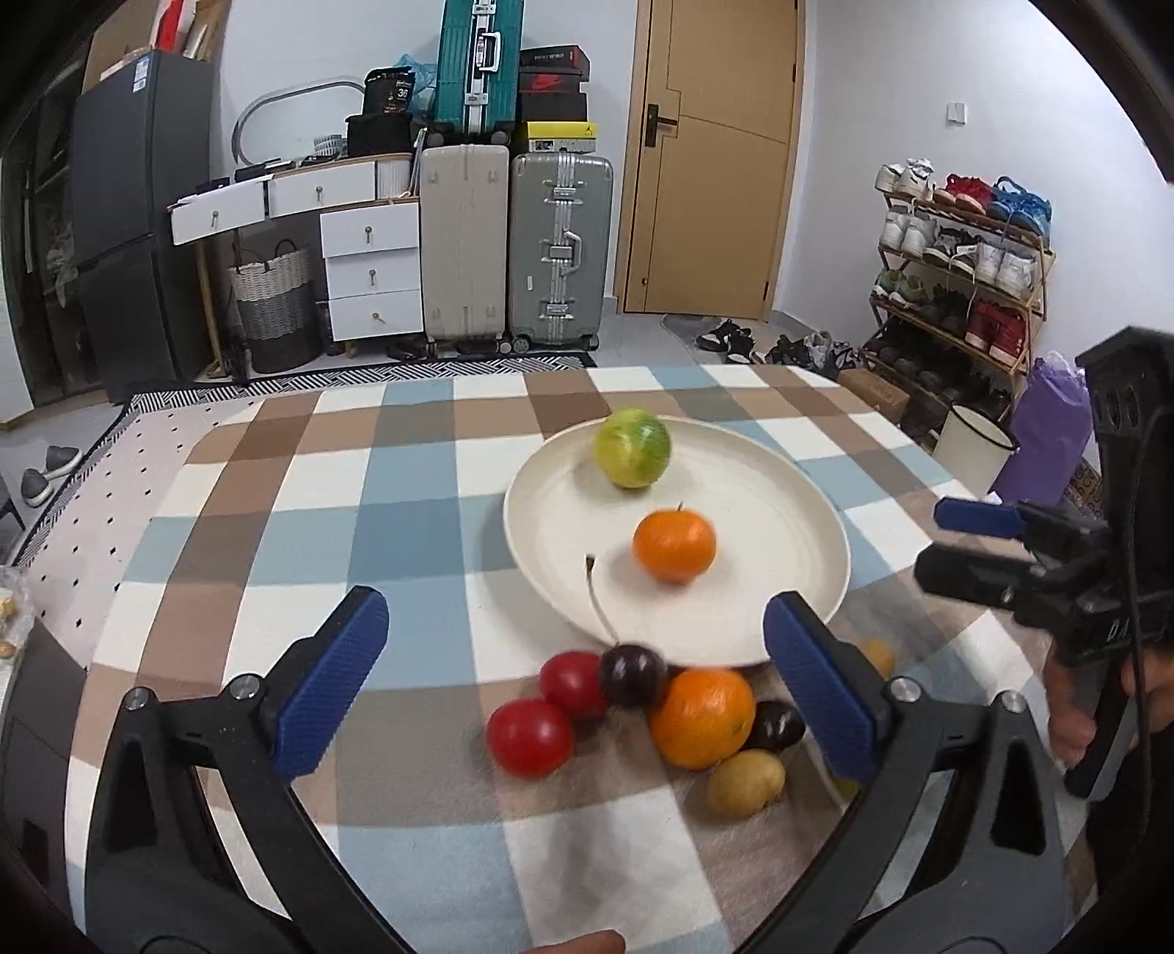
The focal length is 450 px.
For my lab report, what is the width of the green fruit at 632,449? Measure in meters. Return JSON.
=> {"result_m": 0.060}
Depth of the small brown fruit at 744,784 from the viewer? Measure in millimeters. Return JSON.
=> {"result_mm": 155}
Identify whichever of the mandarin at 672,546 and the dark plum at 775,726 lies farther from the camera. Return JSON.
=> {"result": "mandarin"}
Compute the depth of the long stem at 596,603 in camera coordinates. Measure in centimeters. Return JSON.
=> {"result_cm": 27.5}
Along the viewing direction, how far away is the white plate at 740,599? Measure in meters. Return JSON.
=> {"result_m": 0.279}
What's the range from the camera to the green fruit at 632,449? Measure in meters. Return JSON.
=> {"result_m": 0.338}
